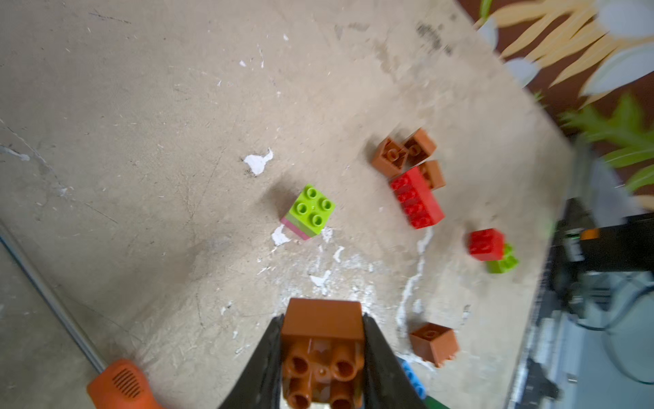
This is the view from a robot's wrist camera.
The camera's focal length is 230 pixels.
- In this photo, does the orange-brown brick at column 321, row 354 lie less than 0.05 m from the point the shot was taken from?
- no
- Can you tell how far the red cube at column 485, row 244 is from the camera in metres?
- roughly 0.285 m
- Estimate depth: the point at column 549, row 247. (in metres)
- roughly 0.370 m
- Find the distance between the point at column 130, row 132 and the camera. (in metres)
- roughly 0.197 m
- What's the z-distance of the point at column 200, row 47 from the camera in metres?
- roughly 0.241 m
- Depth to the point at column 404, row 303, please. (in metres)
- roughly 0.249 m
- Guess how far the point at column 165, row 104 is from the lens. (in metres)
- roughly 0.213 m
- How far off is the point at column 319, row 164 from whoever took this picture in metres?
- roughly 0.256 m
